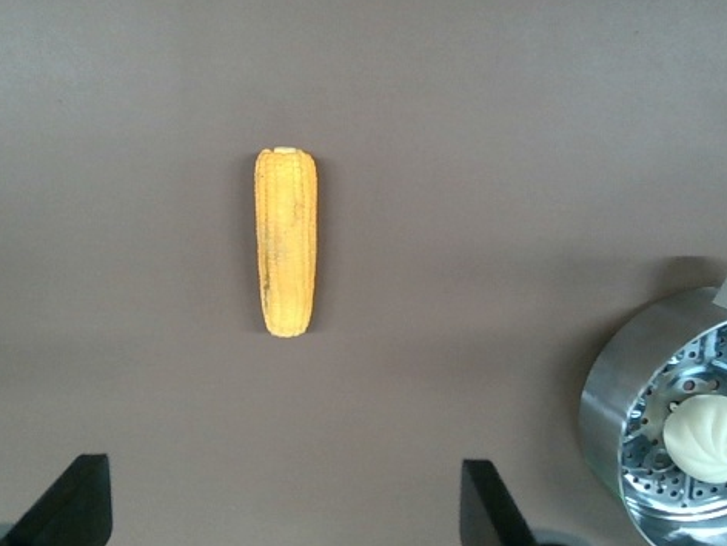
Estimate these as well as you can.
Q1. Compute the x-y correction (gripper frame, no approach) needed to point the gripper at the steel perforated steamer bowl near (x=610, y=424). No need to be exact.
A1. The gripper should go 25 cm right and 12 cm down.

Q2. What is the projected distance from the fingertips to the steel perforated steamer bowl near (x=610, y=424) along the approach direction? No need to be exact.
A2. The steel perforated steamer bowl near (x=610, y=424): 32 cm.

